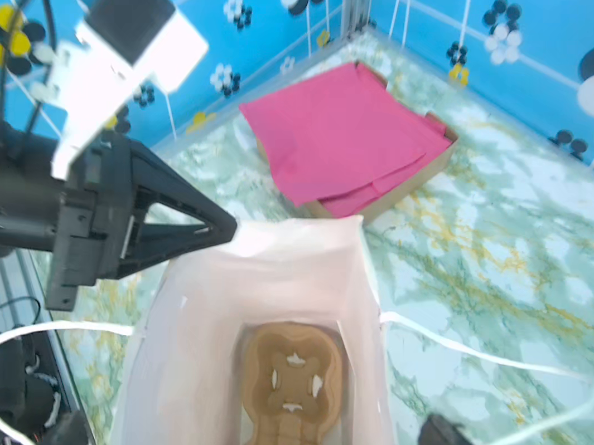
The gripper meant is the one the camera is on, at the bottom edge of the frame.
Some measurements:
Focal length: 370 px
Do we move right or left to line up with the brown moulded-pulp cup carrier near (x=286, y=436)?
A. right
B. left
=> A
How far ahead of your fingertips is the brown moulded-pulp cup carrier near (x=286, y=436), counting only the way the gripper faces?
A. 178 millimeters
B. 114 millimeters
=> A
